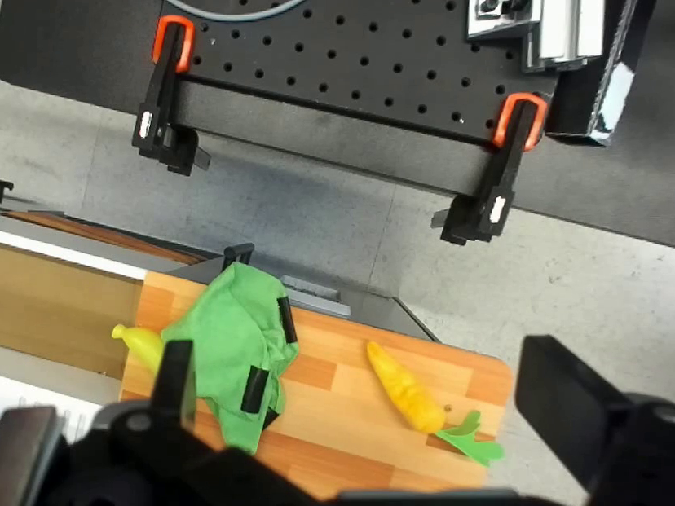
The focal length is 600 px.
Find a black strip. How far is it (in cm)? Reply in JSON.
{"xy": [260, 376], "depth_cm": 57.7}
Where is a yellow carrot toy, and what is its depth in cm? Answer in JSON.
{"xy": [423, 412], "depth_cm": 57.3}
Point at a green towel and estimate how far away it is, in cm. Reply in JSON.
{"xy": [231, 327], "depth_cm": 61.0}
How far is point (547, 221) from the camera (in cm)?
110.0
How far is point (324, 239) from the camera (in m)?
1.161
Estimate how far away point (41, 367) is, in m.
0.759
